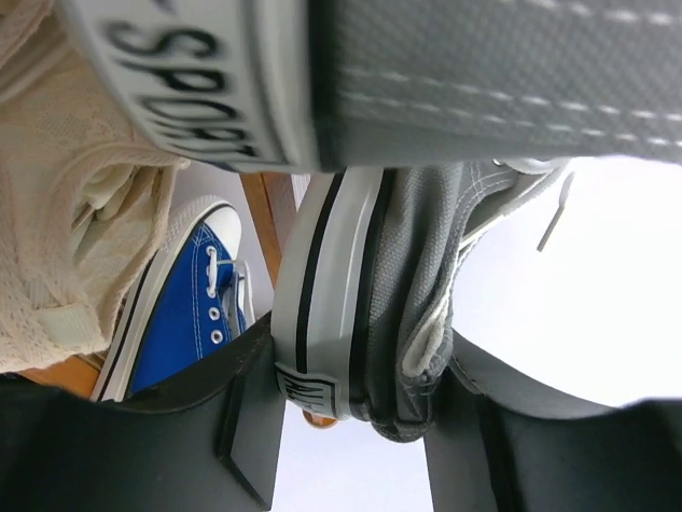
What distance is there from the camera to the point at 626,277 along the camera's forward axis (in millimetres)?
415

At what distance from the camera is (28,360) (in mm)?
124

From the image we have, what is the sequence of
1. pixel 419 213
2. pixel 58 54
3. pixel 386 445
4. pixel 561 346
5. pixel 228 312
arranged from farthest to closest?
pixel 386 445 > pixel 561 346 > pixel 228 312 > pixel 58 54 > pixel 419 213

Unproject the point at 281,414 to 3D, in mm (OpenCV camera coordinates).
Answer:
(-17, 46, 122)

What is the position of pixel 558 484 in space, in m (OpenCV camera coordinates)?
(0.024, 0.025, 0.045)

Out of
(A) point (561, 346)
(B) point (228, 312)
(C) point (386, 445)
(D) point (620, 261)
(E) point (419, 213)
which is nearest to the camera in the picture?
(E) point (419, 213)

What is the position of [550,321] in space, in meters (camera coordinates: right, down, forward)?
(0.225, 0.071, 0.448)

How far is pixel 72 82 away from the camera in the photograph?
143 mm

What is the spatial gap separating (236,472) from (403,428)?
4.4 cm

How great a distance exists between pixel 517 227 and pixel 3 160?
0.392 m

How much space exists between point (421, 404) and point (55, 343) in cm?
10.7

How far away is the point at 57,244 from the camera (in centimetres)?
11.7

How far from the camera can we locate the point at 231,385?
7.8cm

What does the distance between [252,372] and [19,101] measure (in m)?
0.115

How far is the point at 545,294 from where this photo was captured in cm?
43.4

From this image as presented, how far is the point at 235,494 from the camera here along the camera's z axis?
0.256 feet

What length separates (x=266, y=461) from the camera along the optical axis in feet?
0.332

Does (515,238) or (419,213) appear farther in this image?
(515,238)

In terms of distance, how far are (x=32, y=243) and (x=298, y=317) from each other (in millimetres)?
76

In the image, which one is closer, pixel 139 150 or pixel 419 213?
pixel 419 213

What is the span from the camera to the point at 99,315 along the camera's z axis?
0.145 meters

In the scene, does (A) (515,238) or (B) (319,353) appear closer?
(B) (319,353)

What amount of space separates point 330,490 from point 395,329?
0.613m
